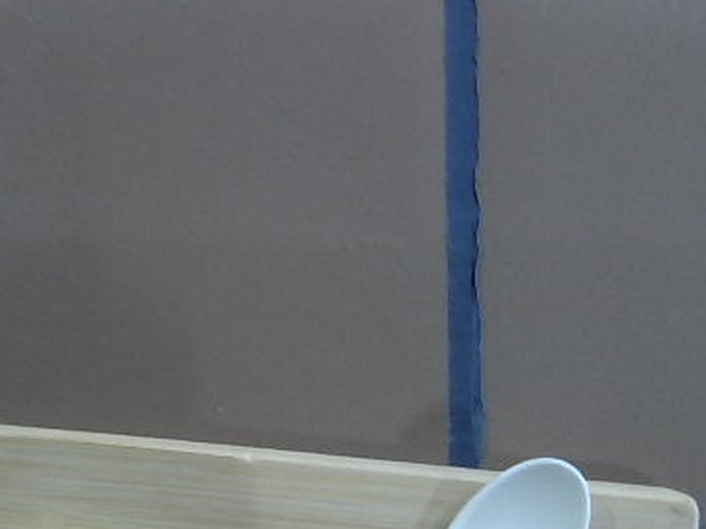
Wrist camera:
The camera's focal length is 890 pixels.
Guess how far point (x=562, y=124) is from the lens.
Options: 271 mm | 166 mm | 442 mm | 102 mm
271 mm
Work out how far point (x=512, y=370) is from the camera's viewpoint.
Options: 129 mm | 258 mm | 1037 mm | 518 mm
258 mm
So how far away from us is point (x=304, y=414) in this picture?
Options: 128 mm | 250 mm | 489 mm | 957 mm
250 mm
